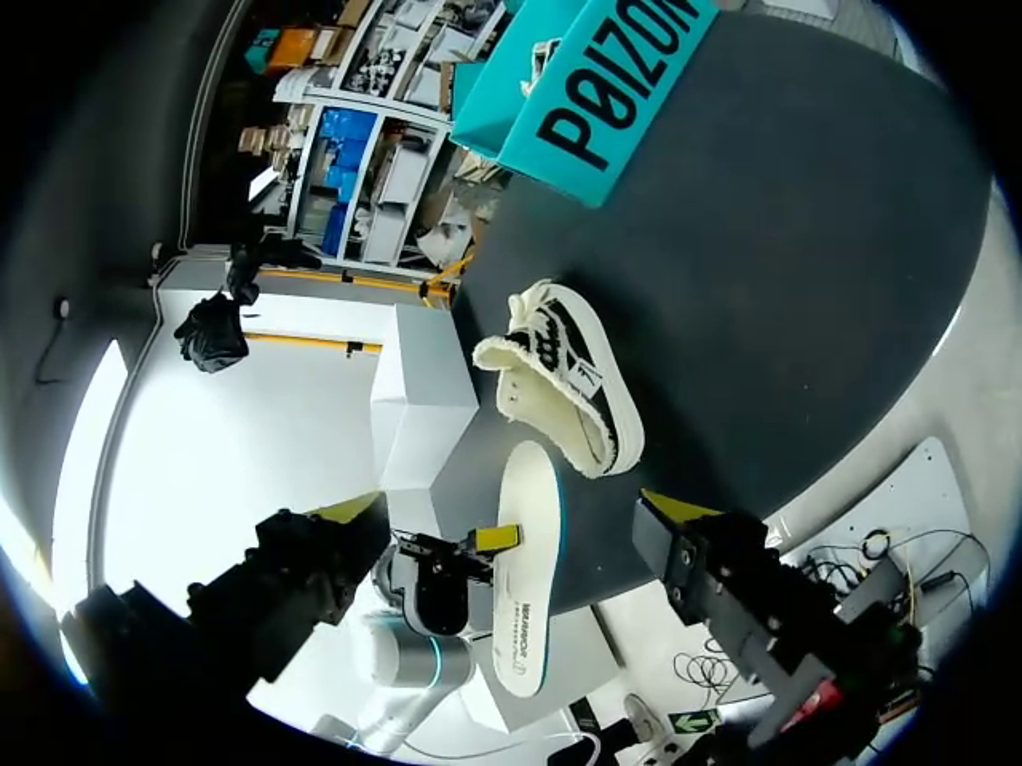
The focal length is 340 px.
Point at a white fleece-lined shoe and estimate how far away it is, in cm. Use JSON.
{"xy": [562, 386], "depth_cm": 31.1}
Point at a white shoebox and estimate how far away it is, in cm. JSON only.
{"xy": [423, 402], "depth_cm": 57.9}
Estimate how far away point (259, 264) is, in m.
1.59
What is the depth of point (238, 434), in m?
1.33
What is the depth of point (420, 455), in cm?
71.0
